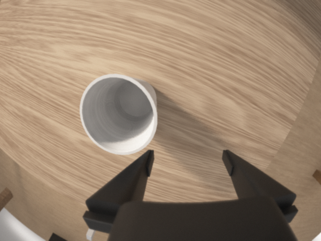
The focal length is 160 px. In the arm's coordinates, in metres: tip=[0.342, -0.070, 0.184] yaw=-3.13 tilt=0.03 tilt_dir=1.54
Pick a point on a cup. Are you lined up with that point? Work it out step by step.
Cup: at (119, 113)
Where the gripper would land: (185, 120)
Offset right in the image: about -0.091 m
Offset up in the image: about 0.016 m
Image right, in the arm's axes = (cos(yaw), sin(yaw)) = (cos(-3.13), sin(-3.13)) = (-1.000, -0.012)
Image up, in the arm's axes = (-sin(yaw), cos(yaw)) = (0.012, -1.000)
Move = offset right * image right + offset up * image up = -0.091 * (-1.000, -0.012) + 0.016 * (0.012, -1.000) = (0.091, -0.015) m
Goal = tip + move = (0.342, -0.070) + (0.091, -0.015) = (0.433, -0.085) m
Length of the move = sqrt(0.091^2 + (-0.015)^2) = 0.092 m
Lined up (within 0.02 m)? 0.092 >= 0.02, so no
